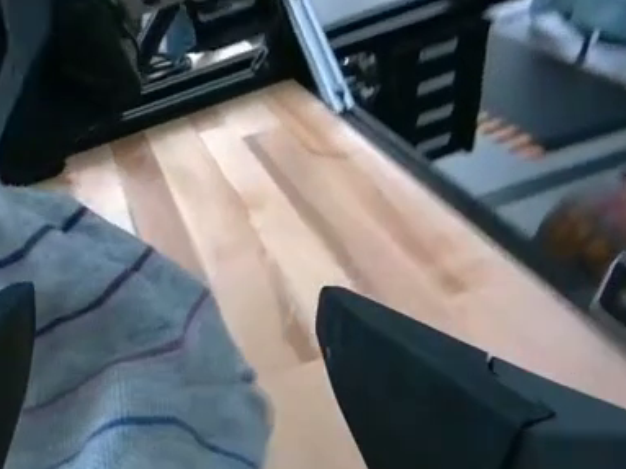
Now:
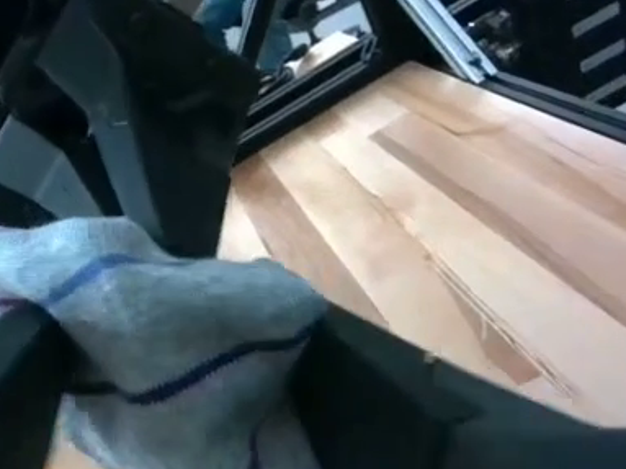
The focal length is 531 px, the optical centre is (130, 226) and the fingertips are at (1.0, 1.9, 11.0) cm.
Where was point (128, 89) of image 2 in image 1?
[39, 53]
